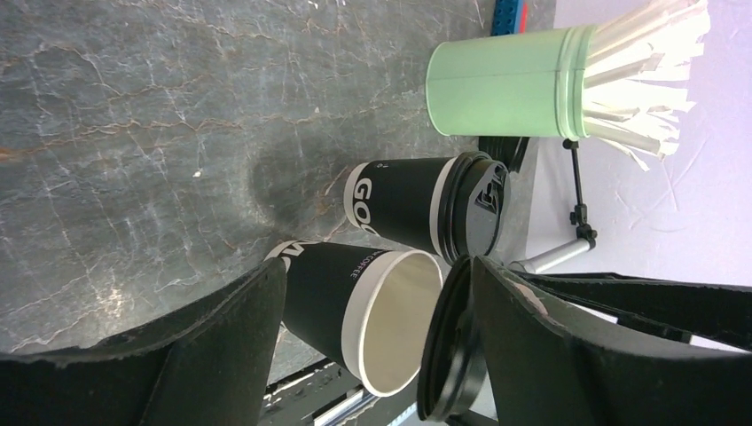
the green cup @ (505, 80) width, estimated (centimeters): 9.7
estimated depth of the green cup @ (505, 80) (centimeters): 36.3
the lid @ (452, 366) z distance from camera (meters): 0.169
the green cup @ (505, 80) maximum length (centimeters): 15.3
